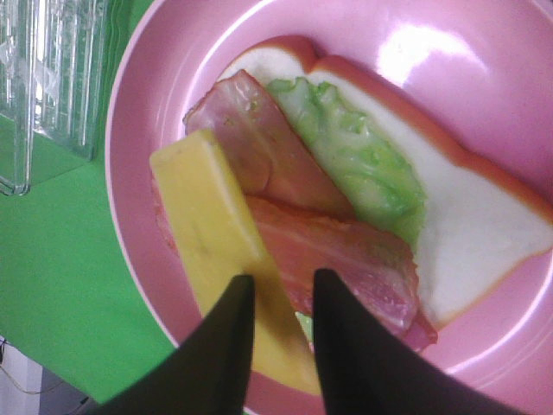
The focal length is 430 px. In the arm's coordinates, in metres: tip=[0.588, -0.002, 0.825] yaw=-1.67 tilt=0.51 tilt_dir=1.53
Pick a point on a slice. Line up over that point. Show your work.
Slice: at (218, 239)
Going straight down, the gripper lands at: (277, 304)
Offset right in the image: about -0.022 m
Offset up in the image: about 0.013 m
Image right, in the arm's axes = (cos(yaw), sin(yaw)) = (cos(-1.67), sin(-1.67)) = (-0.099, -0.995)
Image up, in the arm's axes = (-sin(yaw), cos(yaw)) = (0.995, -0.099)
Move = offset right * image right + offset up * image up = -0.022 * (-0.099, -0.995) + 0.013 * (0.995, -0.099) = (0.015, 0.021) m
Goal = tip + move = (0.588, -0.002) + (0.015, 0.021) = (0.603, 0.019) m
Length of the move = sqrt(0.015^2 + 0.021^2) = 0.026 m
Already lined up (within 0.02 m)? 0.026 >= 0.02, so no
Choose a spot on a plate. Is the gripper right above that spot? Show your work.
Plate: at (473, 60)
Going straight down, the gripper lands at: (277, 304)
Offset right in the image: about 0.032 m
Offset up in the image: about 0.060 m
Image right, in the arm's axes = (cos(yaw), sin(yaw)) = (cos(-1.67), sin(-1.67)) = (-0.099, -0.995)
Image up, in the arm's axes = (-sin(yaw), cos(yaw)) = (0.995, -0.099)
Move = offset right * image right + offset up * image up = 0.032 * (-0.099, -0.995) + 0.060 * (0.995, -0.099) = (0.057, -0.038) m
Goal = tip + move = (0.588, -0.002) + (0.057, -0.038) = (0.645, -0.040) m
Length of the move = sqrt(0.057^2 + (-0.038)^2) = 0.069 m
Lined up (within 0.02 m)? 0.069 >= 0.02, so no
